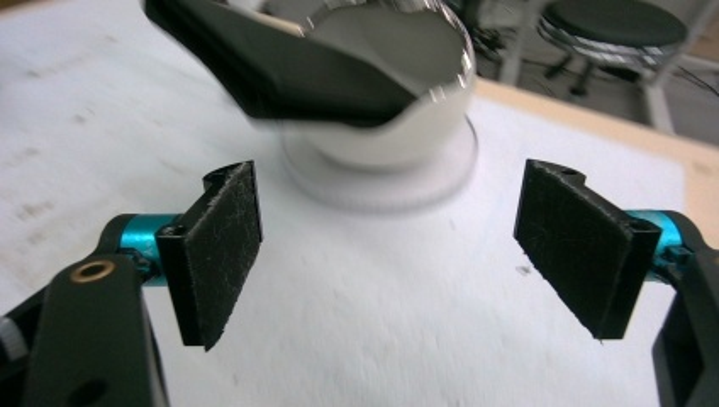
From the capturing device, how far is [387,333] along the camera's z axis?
20.9 cm

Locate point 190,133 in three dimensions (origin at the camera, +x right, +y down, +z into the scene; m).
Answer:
(-0.151, -0.063, 0.330)

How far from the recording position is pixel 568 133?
0.34 m

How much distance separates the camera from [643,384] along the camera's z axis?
19.3 centimetres

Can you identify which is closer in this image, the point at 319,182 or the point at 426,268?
the point at 426,268

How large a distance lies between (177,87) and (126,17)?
221 millimetres

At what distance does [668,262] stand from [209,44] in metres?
0.17

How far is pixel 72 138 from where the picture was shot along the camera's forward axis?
322 millimetres

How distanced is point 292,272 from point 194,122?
193 mm

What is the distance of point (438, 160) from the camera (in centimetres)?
29.3

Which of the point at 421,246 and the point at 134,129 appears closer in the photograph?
the point at 421,246

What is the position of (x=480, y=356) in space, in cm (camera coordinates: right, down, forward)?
(6.7, 8.5, 20.2)

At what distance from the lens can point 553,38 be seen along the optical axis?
858mm

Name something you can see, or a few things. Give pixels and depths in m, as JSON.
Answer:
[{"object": "bowl", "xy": [382, 128], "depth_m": 0.219}]

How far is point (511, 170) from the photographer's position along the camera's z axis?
12.02 inches

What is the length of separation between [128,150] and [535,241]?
0.33 m

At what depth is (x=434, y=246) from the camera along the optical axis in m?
0.25
